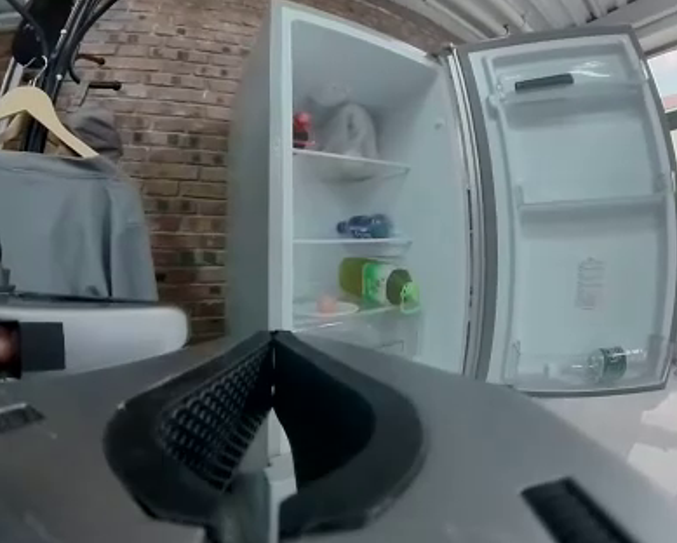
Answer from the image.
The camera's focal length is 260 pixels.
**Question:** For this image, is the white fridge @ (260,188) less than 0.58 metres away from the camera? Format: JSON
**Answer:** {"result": true}

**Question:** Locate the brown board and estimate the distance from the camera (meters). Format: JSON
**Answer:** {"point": null, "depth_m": null}

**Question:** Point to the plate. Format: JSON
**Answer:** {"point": [326, 310]}

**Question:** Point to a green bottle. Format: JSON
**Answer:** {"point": [378, 281]}

